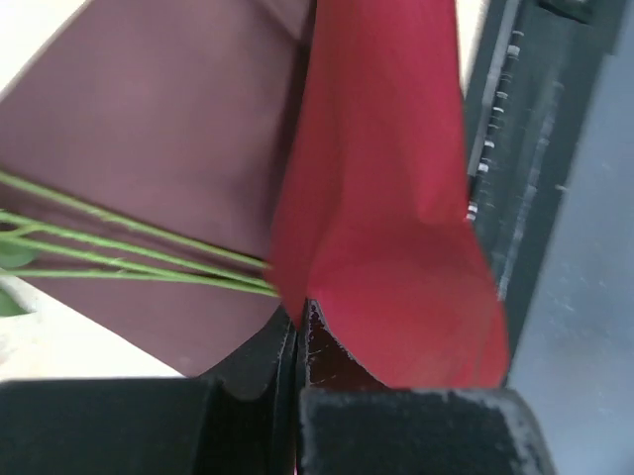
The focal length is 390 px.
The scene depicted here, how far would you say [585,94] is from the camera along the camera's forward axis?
40.2 cm

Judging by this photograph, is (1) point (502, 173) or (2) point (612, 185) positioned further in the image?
(2) point (612, 185)

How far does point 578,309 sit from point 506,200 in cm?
18.0

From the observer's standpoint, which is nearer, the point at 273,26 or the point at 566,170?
the point at 273,26

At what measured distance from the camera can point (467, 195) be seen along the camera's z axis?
377 mm

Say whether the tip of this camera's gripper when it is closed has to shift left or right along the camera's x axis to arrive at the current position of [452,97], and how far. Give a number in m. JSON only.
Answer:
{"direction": "right", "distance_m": 0.123}

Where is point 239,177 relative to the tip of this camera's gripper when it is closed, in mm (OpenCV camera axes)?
(-60, -76, 165)

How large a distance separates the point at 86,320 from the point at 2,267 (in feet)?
0.220

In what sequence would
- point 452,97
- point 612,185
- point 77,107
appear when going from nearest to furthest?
point 77,107 < point 452,97 < point 612,185

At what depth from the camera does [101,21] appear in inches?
10.45

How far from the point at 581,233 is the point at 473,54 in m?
0.238

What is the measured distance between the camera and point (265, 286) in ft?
1.095

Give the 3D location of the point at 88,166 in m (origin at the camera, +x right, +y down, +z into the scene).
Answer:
(-0.171, -0.054, 0.279)

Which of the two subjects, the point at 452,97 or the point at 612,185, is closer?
the point at 452,97

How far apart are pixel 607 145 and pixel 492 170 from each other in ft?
0.511

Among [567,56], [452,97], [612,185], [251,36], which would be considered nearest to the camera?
[251,36]

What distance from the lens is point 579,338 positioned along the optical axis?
46.7cm

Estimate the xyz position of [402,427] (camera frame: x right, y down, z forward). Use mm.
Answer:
(6, 15, 31)

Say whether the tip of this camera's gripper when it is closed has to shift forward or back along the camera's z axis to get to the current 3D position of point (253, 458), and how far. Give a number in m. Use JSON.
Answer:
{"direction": "back", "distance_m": 0.091}

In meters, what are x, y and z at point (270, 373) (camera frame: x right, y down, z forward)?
(-0.010, 0.026, 0.077)

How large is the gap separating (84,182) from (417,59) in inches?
11.04

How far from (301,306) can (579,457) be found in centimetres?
58.0

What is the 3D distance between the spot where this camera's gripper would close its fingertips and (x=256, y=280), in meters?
0.187

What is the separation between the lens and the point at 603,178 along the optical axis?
431 mm

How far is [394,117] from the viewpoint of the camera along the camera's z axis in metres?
0.314

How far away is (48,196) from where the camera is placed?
0.274m

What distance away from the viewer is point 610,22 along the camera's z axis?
0.394 meters
